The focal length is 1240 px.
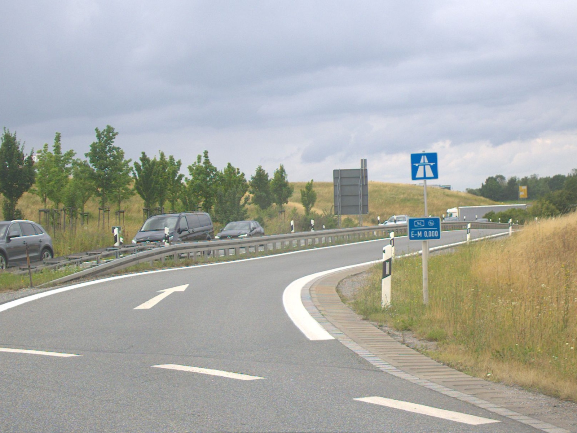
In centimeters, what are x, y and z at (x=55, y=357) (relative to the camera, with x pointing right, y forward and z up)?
(-249, 1317, -149)

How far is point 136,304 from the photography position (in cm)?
2073

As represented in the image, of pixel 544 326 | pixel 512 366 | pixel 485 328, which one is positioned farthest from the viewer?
pixel 485 328

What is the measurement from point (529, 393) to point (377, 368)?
2.08 metres

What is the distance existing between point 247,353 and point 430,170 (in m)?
25.3

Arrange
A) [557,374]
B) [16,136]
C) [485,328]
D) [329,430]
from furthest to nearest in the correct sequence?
1. [16,136]
2. [485,328]
3. [557,374]
4. [329,430]

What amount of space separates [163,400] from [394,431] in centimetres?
234

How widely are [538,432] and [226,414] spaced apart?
2335mm

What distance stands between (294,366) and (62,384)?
2.33 meters

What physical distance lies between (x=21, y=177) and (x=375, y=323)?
50419 mm

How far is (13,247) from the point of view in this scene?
3531 centimetres

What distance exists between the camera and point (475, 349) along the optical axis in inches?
516

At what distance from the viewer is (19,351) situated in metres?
13.8

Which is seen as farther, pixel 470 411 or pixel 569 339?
pixel 569 339

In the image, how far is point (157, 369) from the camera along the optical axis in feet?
38.9

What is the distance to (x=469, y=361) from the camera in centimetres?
1201

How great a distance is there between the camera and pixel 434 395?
9920mm

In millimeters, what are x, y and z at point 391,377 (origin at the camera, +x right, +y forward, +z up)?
(935, 11230, -1448)

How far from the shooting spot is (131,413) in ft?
30.3

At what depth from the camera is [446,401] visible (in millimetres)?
9538

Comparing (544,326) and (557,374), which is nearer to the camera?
(557,374)

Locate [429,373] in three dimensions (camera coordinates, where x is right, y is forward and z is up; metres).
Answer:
(1.29, 11.31, -1.43)

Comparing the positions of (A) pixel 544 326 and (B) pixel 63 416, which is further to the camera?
(A) pixel 544 326
